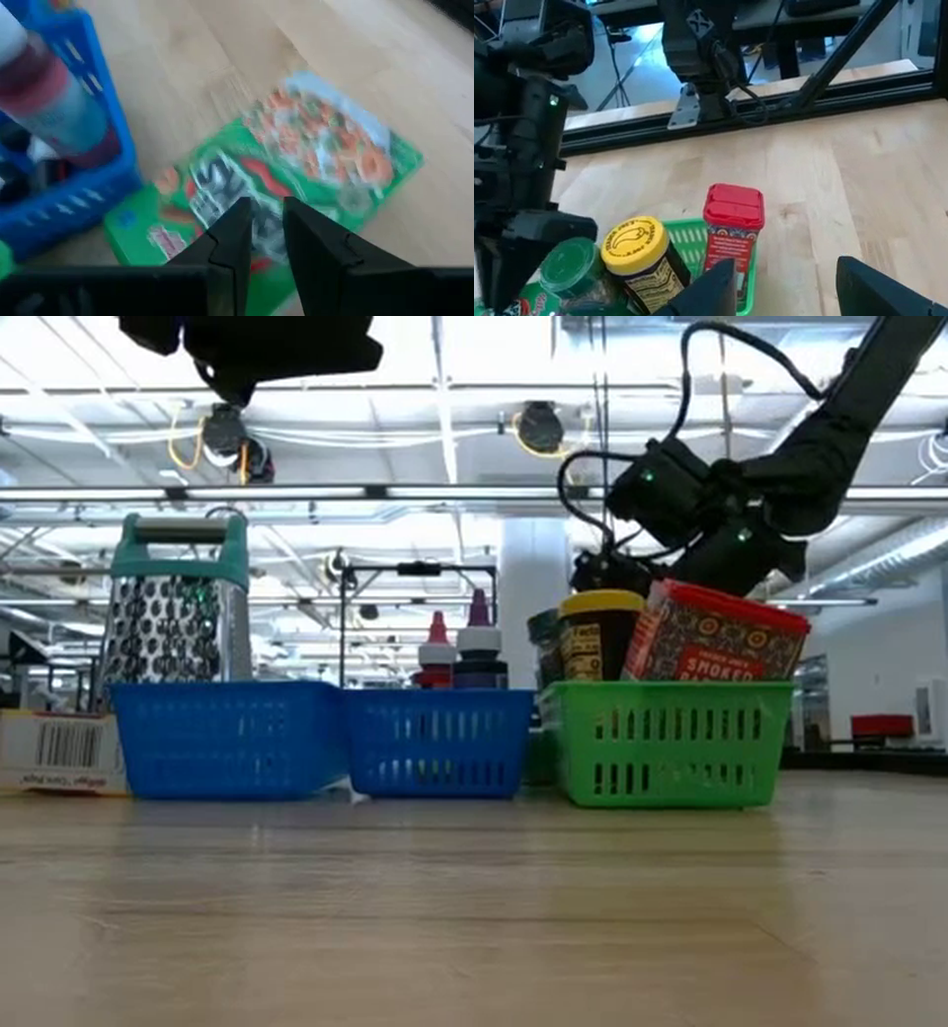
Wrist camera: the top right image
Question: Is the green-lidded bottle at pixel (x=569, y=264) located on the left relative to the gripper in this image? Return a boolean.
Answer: True

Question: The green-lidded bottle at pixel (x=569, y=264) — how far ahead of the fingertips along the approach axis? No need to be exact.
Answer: The along-axis distance from the fingertips to the green-lidded bottle at pixel (x=569, y=264) works out to 5 in.

